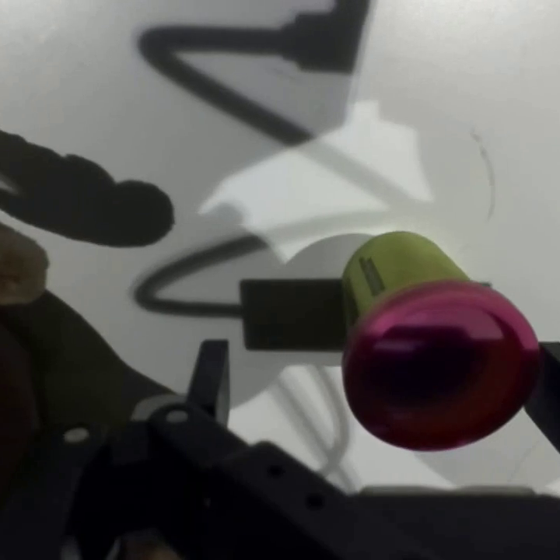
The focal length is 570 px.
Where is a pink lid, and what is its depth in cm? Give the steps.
Pixel: (441, 364)
Edge pixels: (352, 409), (527, 322)
Size in the image = √((527 - 352)² + (409 - 322)²) = 195 px
Real size ≈ 5.0 cm
Distance = focal length · real size / size in the image = 570 · 5.0 / 195 = 14.6 cm
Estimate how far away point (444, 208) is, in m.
0.19
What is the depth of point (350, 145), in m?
0.18
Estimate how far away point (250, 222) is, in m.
0.19
